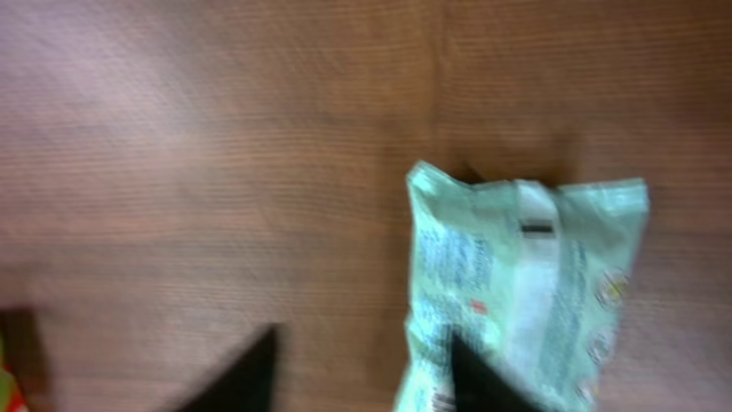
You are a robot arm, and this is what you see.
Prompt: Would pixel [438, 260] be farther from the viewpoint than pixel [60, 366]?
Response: no

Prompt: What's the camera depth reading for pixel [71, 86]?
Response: 16.0 centimeters

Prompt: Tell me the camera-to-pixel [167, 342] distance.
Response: 19.3 centimeters

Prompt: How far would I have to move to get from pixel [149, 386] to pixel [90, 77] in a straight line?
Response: 16.1 centimeters

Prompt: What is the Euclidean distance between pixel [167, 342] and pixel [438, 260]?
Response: 14.9 centimeters

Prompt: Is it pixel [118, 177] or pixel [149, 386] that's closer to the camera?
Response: pixel [118, 177]

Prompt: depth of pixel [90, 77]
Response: 15.8 centimeters

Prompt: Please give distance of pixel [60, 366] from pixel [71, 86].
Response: 15.4 centimeters

